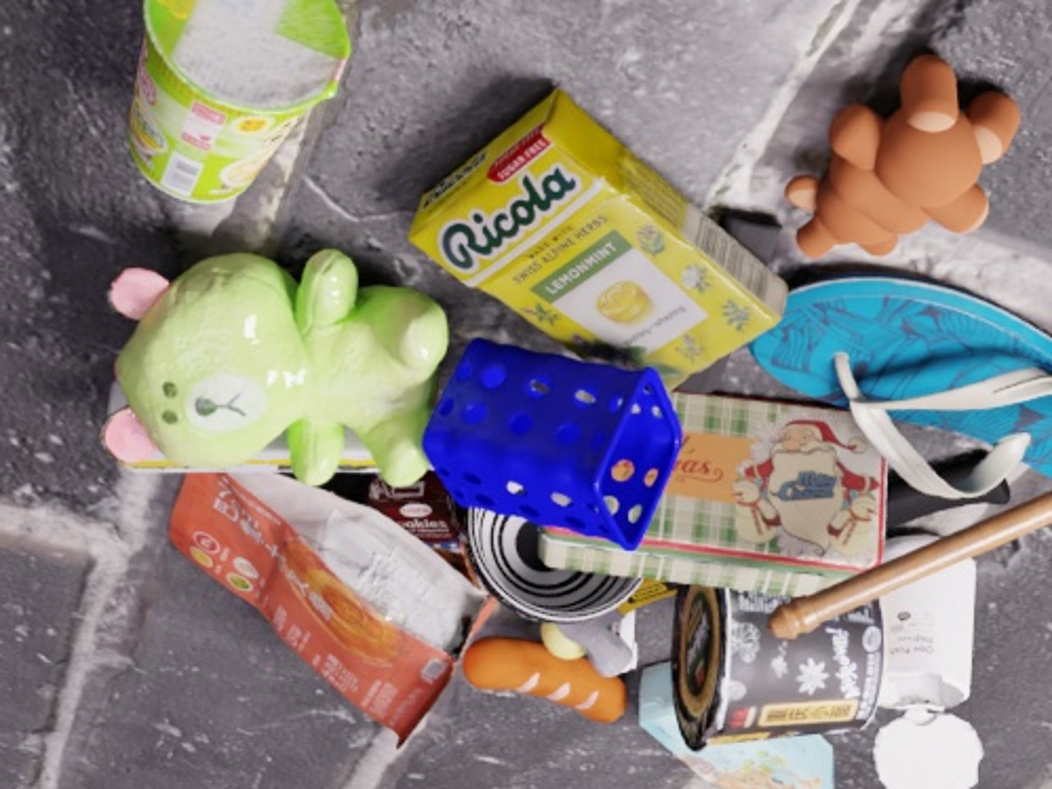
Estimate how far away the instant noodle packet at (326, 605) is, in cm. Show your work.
Endpoints: (184, 474), (449, 682)
Physical size ≈ 22.7 cm
Size in the image = sqrt((449 - 184)^2 + (682 - 474)^2) = 337 px
Focal length ≈ 1930 px
Depth = focal length * physical size / size in the image = 1930 * 22.7 / 337 = 130.0 cm
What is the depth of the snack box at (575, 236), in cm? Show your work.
Endpoints: (473, 155), (716, 360)
Physical size ≈ 17.2 cm
Size in the image = sqrt((716 - 473)^2 + (360 - 155)^2) = 318 px
Depth = focal length * physical size / size in the image = 1930 * 17.2 / 318 = 104.4 cm
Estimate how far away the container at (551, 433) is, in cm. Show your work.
Endpoints: (432, 408), (674, 469)
Physical size ≈ 14.1 cm
Size in the image = sqrt((674 - 432)^2 + (469 - 408)^2) = 250 px
Depth = focal length * physical size / size in the image = 1930 * 14.1 / 250 = 108.9 cm
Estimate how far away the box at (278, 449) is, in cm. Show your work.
Endpoints: (109, 413), (377, 466)
Physical size ≈ 16.8 cm
Size in the image = sqrt((377 - 109)^2 + (466 - 413)^2) = 273 px
Depth = focal length * physical size / size in the image = 1930 * 16.8 / 273 = 118.8 cm
